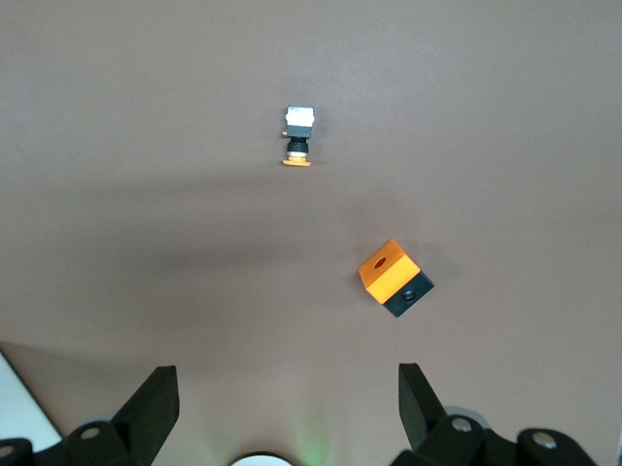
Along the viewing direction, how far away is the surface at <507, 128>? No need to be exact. ~526 mm.
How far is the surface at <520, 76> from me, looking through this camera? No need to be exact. ~506 mm.
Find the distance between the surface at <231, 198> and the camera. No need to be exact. ~543 mm.
